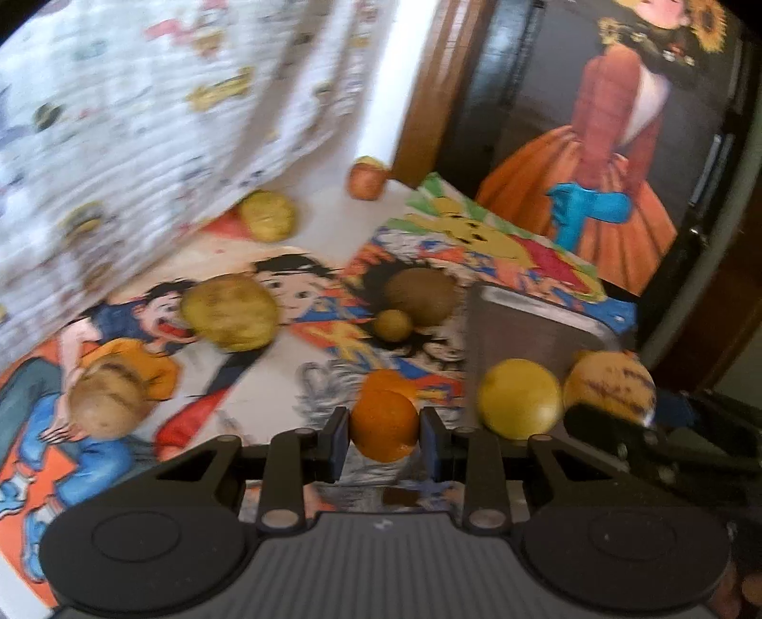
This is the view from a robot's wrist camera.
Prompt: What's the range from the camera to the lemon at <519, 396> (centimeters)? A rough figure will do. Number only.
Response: 21

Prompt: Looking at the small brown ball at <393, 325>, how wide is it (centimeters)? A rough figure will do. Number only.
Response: 3

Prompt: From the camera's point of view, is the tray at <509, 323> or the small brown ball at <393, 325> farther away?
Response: tray

